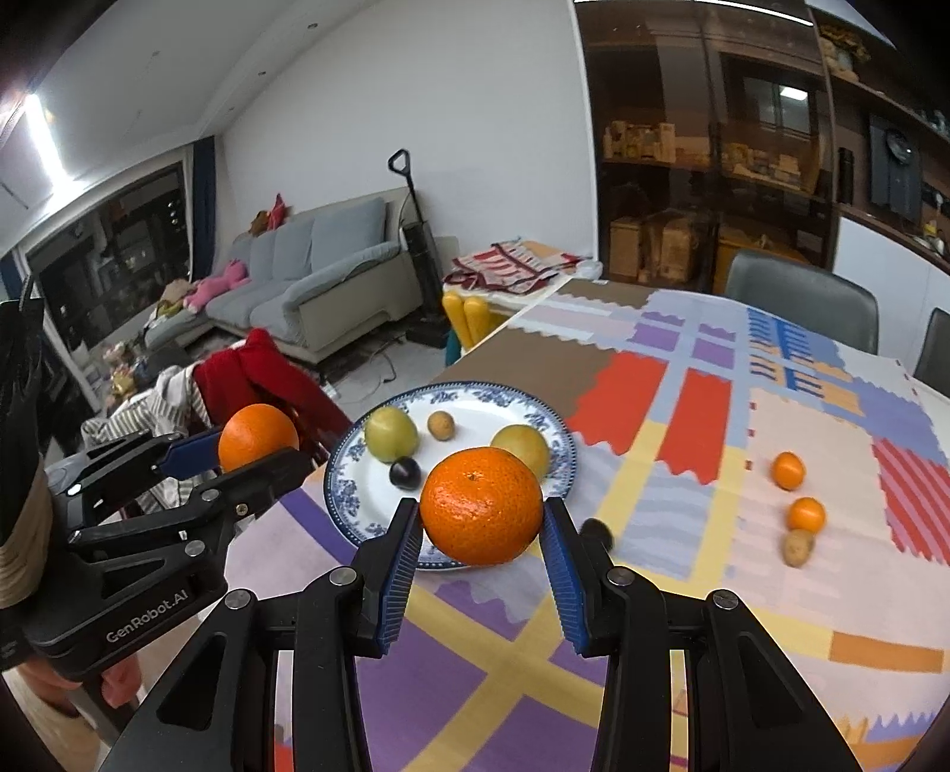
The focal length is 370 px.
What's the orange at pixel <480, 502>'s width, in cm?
4 centimeters
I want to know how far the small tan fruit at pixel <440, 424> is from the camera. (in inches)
13 inches
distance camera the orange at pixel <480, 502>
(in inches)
4 inches
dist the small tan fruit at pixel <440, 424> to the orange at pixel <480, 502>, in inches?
9 inches
